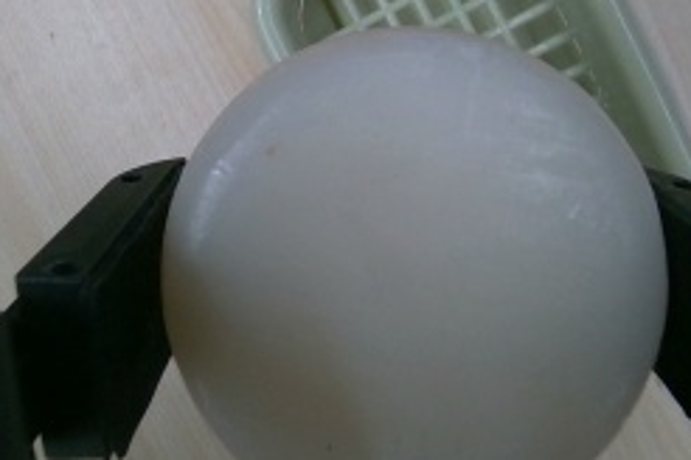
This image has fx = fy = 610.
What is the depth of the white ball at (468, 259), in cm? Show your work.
Real size ≈ 6.3 cm
Endpoints: (167, 259), (661, 259)
Apparent size = 661 − 167 = 494 px
Depth = focal length × real size ÷ apparent size = 610 × 6.3 ÷ 494 = 7.8 cm
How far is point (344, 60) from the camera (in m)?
0.08
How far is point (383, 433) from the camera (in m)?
0.07
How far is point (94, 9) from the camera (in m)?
0.19
